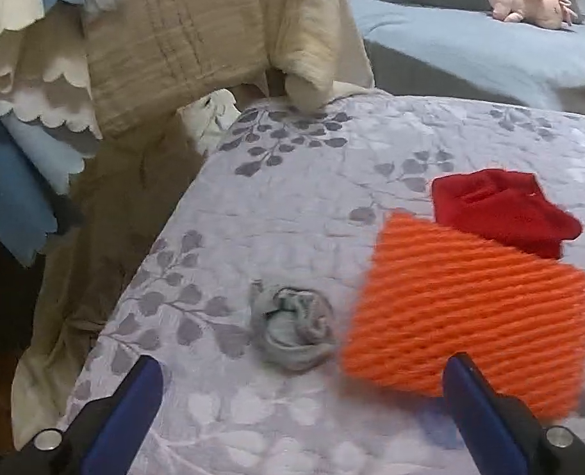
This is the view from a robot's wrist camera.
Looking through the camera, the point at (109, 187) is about 53.8 in away.
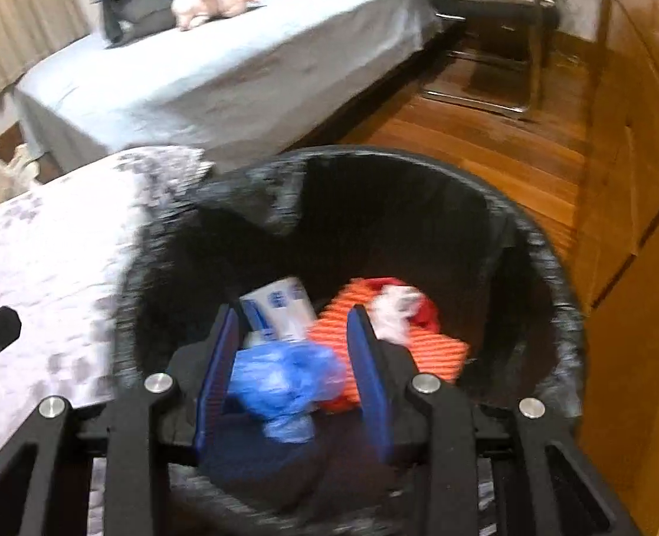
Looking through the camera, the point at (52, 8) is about 54.9 in away.
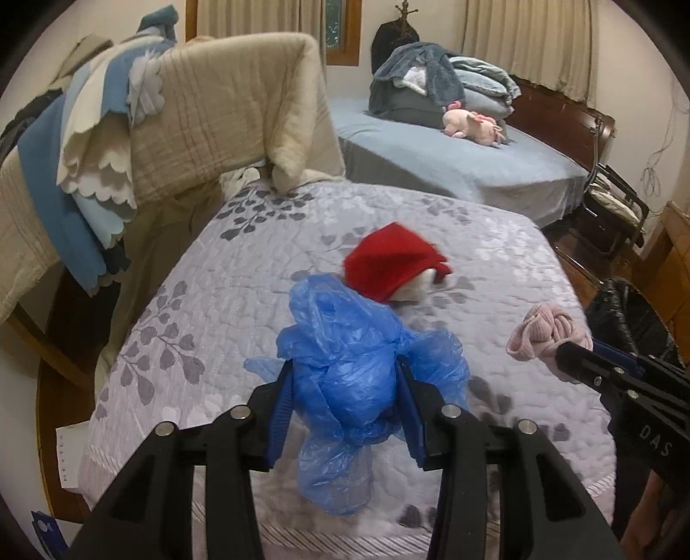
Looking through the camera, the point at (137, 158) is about 11.8 in away.
